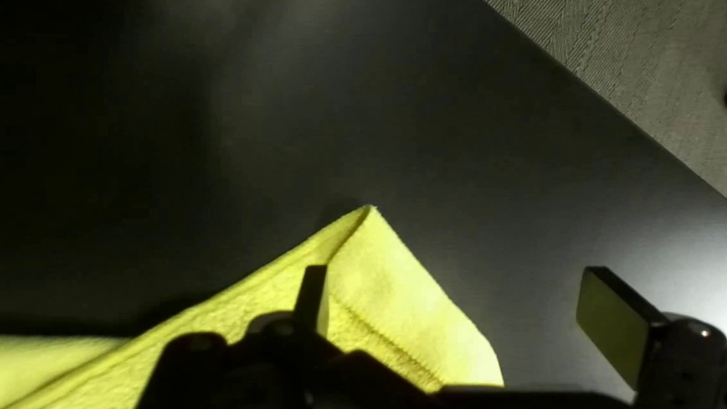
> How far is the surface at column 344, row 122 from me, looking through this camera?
24.2cm
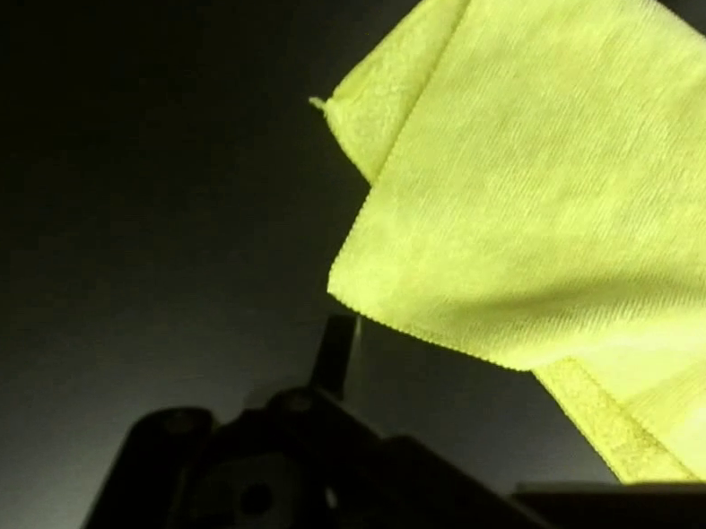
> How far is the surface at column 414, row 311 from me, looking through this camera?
27.9cm
